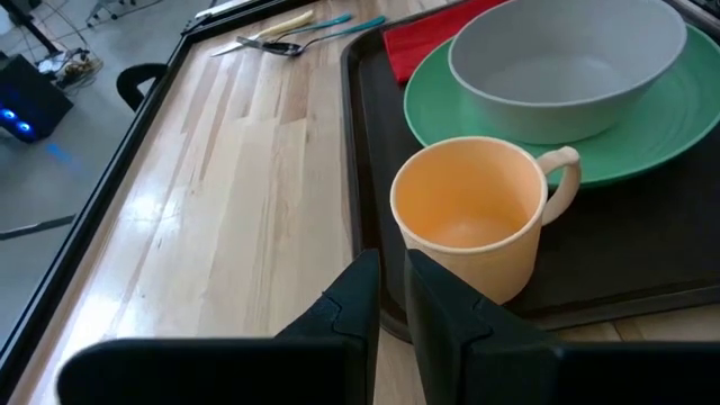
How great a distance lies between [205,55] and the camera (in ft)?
2.337

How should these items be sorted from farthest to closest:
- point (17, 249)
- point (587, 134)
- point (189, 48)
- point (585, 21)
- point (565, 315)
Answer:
point (17, 249)
point (189, 48)
point (585, 21)
point (587, 134)
point (565, 315)

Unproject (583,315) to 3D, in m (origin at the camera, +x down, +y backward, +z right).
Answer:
(0.066, -0.218, 0.133)

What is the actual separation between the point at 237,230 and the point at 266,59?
37.1 cm

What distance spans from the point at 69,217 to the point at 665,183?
2.771 m

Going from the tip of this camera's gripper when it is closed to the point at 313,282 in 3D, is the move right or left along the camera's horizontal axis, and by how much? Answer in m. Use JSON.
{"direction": "left", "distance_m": 0.051}

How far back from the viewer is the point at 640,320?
0.713 ft

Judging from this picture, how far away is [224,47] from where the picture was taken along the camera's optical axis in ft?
2.321

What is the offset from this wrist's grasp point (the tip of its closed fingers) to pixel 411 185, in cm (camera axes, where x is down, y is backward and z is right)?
(-3.2, -11.7, 2.0)

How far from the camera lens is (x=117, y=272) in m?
0.386

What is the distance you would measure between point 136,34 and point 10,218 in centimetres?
262.0

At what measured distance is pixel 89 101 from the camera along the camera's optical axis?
130.82 inches

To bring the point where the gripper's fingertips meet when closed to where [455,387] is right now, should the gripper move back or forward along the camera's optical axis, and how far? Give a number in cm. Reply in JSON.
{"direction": "back", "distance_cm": 4.2}

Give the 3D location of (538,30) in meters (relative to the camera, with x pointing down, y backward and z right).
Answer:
(-0.164, -0.339, 0.164)

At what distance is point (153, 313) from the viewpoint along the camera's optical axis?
1.096 ft

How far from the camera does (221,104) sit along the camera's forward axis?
56.0 centimetres

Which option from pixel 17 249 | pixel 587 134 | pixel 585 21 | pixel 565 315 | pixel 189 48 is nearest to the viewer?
pixel 565 315

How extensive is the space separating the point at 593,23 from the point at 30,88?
4129 millimetres

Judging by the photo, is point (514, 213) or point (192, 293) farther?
point (192, 293)

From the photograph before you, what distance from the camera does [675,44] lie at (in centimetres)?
24.8

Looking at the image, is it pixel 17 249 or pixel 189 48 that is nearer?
pixel 189 48

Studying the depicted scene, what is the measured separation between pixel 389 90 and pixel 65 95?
14.290ft

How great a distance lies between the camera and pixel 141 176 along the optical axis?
0.498 meters

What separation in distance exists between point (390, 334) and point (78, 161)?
3.220m

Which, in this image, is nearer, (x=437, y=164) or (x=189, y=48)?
(x=437, y=164)

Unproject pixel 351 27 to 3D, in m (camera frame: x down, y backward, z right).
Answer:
(-0.292, -0.596, -0.019)

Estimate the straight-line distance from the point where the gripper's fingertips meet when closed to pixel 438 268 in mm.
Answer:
20
